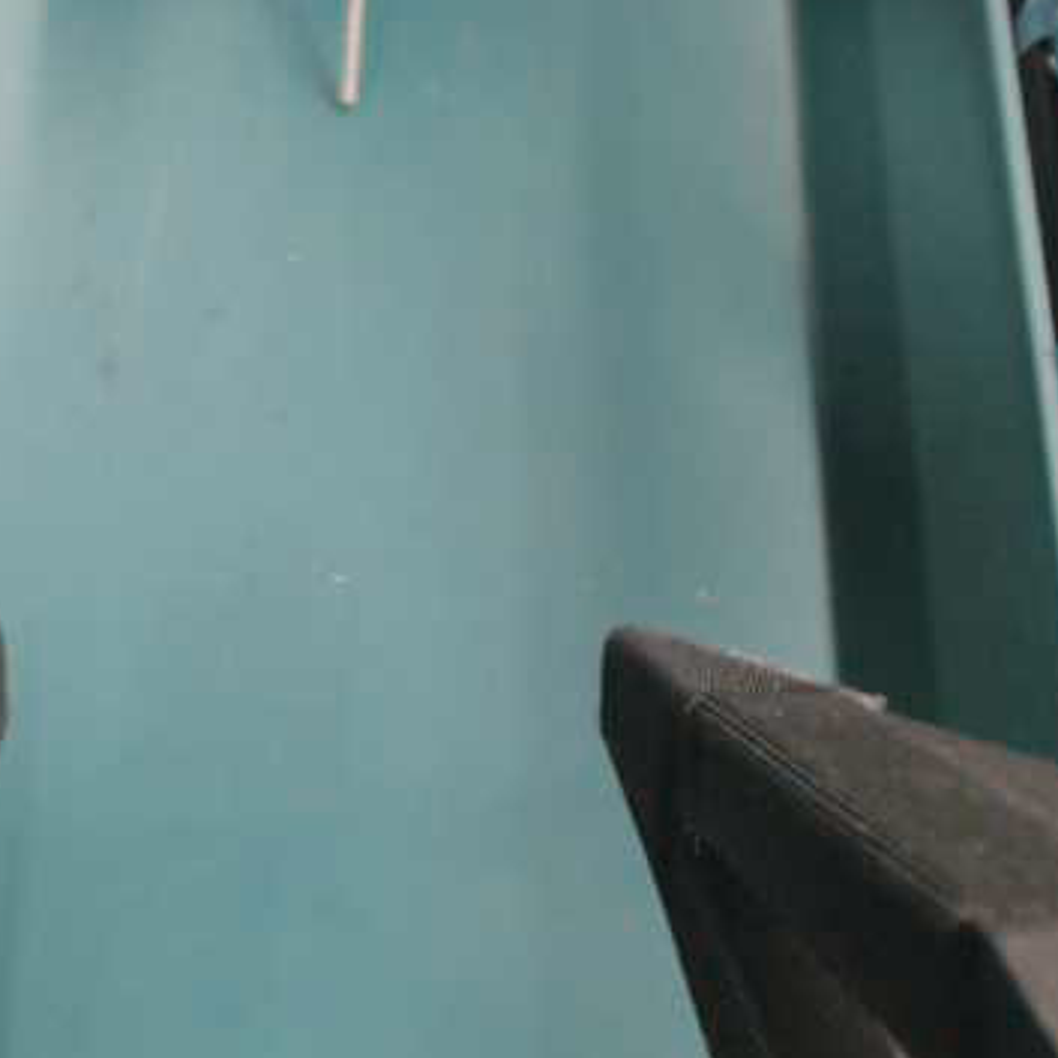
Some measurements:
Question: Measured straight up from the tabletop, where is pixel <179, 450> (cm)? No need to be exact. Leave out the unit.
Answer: 0

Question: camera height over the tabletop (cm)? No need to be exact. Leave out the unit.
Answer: 23

